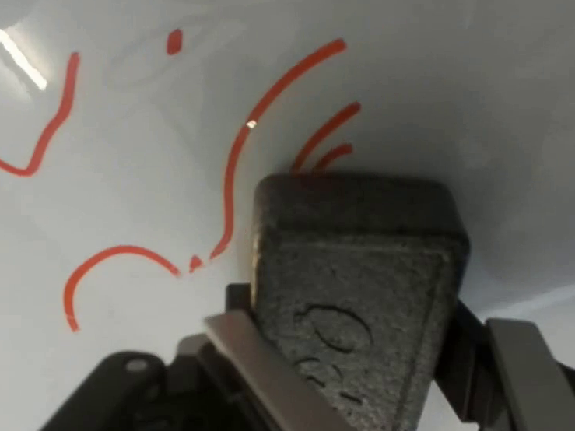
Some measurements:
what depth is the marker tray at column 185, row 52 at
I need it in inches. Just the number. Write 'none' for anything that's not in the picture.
none
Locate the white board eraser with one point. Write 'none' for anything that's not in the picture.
column 358, row 289
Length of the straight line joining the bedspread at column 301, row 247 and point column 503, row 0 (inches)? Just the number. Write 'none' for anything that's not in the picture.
none
